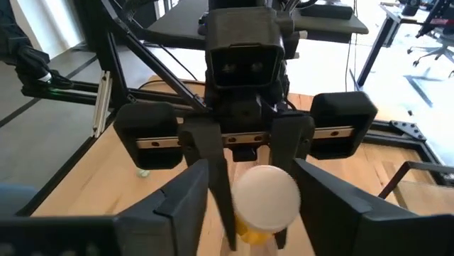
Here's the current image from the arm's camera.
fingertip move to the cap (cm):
right 0.3, then down 0.1, then back 2.0
